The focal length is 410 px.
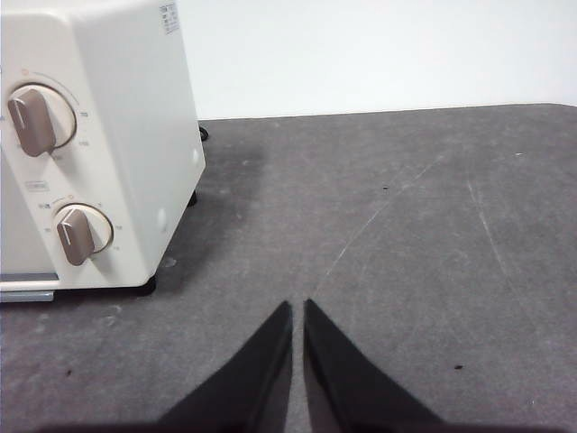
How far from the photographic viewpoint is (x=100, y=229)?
0.872 ft

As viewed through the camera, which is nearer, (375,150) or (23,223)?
(23,223)

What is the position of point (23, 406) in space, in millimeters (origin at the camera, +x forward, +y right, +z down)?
(244, -164, 116)

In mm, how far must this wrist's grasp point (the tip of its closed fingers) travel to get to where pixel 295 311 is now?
187

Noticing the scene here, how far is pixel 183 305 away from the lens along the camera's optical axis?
1.035 feet

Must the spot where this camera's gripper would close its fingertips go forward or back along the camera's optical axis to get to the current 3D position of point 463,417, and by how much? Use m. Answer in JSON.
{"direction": "forward", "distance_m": 0.105}

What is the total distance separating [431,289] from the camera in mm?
320

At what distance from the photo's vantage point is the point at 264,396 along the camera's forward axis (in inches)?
2.91

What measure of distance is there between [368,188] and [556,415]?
290 mm

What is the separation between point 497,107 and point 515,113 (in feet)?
0.122

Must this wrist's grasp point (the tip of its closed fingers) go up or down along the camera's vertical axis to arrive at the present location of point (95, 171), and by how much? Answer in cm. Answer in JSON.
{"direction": "up", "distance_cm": 5.6}

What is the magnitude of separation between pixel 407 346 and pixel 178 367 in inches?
5.96

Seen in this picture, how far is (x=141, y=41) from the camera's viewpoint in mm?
290

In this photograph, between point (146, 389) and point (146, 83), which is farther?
point (146, 83)

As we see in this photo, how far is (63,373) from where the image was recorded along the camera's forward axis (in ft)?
0.870

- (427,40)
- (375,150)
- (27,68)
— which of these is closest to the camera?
(27,68)

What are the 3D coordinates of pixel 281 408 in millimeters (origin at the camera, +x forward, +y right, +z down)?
(97, -3, 46)

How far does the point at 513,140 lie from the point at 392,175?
0.214 meters

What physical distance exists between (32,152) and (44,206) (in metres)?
0.050

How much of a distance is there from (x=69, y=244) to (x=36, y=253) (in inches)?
2.00

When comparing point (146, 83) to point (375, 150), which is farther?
point (375, 150)

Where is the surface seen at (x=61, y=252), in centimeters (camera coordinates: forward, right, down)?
(27.7, -15.9, 2.5)

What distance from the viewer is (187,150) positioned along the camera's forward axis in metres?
0.392

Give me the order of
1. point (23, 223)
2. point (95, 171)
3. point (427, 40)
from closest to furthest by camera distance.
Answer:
point (95, 171) → point (23, 223) → point (427, 40)

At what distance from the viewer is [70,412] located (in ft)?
0.788

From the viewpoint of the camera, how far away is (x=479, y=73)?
683 mm

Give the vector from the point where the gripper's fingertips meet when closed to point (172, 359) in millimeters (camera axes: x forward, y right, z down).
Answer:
(148, -83, 66)
